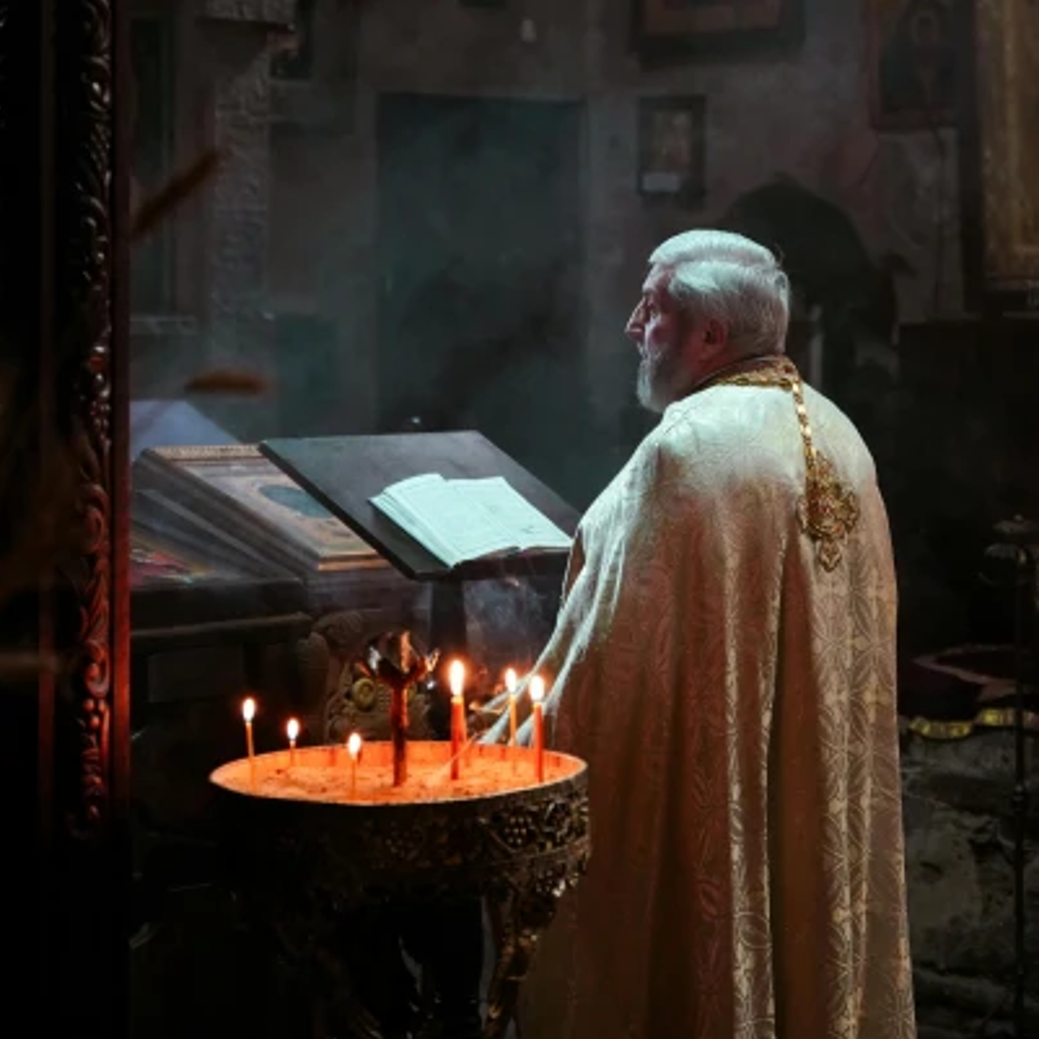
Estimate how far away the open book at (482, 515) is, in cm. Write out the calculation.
Endpoints: (371, 499), (571, 547)
Actual size ≈ 37.1 cm
Apparent size = √((571 − 371)² + (547 − 499)²) = 206 px
Focal length ≈ 2870 px
Depth = focal length × actual size / apparent size = 2870 × 37.1 / 206 = 516.9 cm
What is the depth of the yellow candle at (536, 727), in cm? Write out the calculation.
Endpoints: (536, 674), (536, 780)
Actual size ≈ 15.4 cm
Apparent size = 780 − 674 = 106 px
Depth = focal length × actual size / apparent size = 2870 × 15.4 / 106 = 417.0 cm
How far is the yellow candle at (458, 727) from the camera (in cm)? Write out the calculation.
Endpoints: (456, 659), (458, 780)
Actual size ≈ 17.4 cm
Apparent size = √((458 − 456)² + (780 − 659)²) = 121 px
Depth = focal length × actual size / apparent size = 2870 × 17.4 / 121 = 412.7 cm
